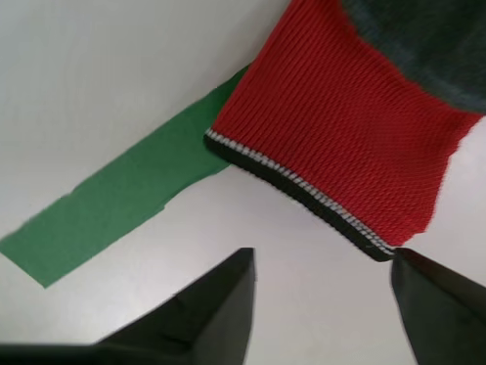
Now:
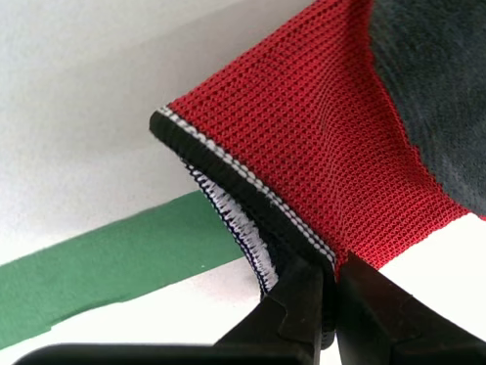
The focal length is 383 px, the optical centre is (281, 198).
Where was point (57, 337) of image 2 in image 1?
[173, 216]
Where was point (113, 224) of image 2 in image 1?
[196, 110]
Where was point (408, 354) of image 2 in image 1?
on the gripper
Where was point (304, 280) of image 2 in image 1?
on the gripper
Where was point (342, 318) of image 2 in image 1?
on the gripper
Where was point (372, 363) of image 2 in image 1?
on the gripper
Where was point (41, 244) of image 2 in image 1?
[144, 138]
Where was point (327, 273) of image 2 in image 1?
on the gripper
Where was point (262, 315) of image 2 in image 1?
on the gripper
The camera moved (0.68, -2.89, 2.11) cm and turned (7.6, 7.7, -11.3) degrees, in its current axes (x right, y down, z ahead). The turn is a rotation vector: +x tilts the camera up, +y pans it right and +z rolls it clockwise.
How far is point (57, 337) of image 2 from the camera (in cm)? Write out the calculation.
In image 1: (173, 216)
Lens distortion: small
Corrected for the turn = (173, 216) rotated by (-7.6, -7.7, 11.3) degrees = (107, 241)
Parallax in y = 241 − 337 = -96 px
Pixels from centre = 241 − 198 = 43 px
Depth = (focal length × move down − pixels from centre × move ahead) / parallax = (383 × (-2.89) − 43 × 2.11) / (-96) = (-1106.87 − 90.73) / (-96) = -1197.6 / (-96) = 12.5 cm
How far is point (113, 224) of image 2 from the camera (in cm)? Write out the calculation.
In image 1: (196, 110)
Lens distortion: small
Corrected for the turn = (196, 110) rotated by (-7.6, -7.7, 11.3) degrees = (158, 140)
Parallax in y = 140 − 224 = -84 px
Pixels from centre = 140 − 198 = -58 px
Depth = (focal length × move down − pixels from centre × move ahead) / parallax = (383 × (-2.89) − (-58) × 2.11) / (-84) = (-1106.87 − (-122.38)) / (-84) = -984.49 / (-84) = 11.7 cm
